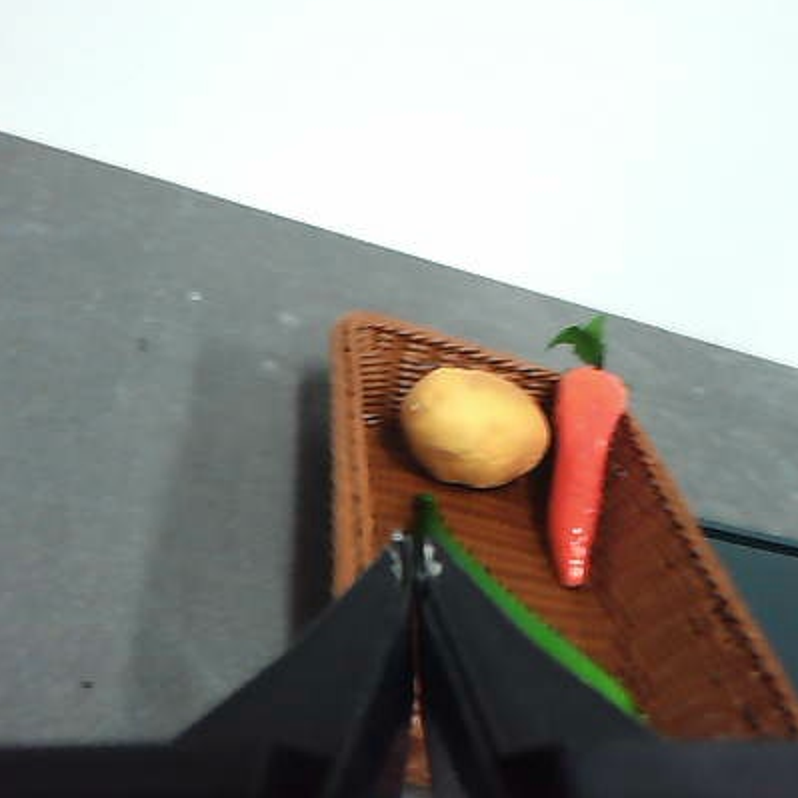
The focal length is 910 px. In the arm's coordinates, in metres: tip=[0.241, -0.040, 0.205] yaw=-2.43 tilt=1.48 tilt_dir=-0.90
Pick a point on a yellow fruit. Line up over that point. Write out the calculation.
Yellow fruit: at (477, 429)
Going straight down, the gripper lands: below the image
Offset right in the image: about 0.080 m
Offset up in the image: about 0.292 m
Image right, in the arm's axes = (cos(yaw), sin(yaw)) = (cos(-2.43), sin(-2.43)) = (-0.757, -0.653)
Image up, in the arm's axes = (-sin(yaw), cos(yaw)) = (0.653, -0.757)
Move = offset right * image right + offset up * image up = 0.080 * (-0.757, -0.653) + 0.292 * (0.653, -0.757) = (0.130, -0.273) m
Goal = tip + move = (0.241, -0.040) + (0.130, -0.273) = (0.371, -0.313) m
Length of the move = sqrt(0.130^2 + (-0.273)^2) = 0.302 m
Already lined up (within 0.02 m)? 0.302 >= 0.02, so no
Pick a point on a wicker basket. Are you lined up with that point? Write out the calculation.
Wicker basket: at (359, 445)
Going straight down, the gripper lands: below the image
Offset right in the image: about 0.022 m
Offset up in the image: about 0.250 m
Image right, in the arm's axes = (cos(yaw), sin(yaw)) = (cos(-2.43), sin(-2.43)) = (-0.757, -0.653)
Image up, in the arm's axes = (-sin(yaw), cos(yaw)) = (0.653, -0.757)
Move = offset right * image right + offset up * image up = 0.022 * (-0.757, -0.653) + 0.250 * (0.653, -0.757) = (0.147, -0.204) m
Goal = tip + move = (0.241, -0.040) + (0.147, -0.204) = (0.388, -0.244) m
Length of the move = sqrt(0.147^2 + (-0.204)^2) = 0.251 m
Lined up (within 0.02 m)? 0.251 >= 0.02, so no
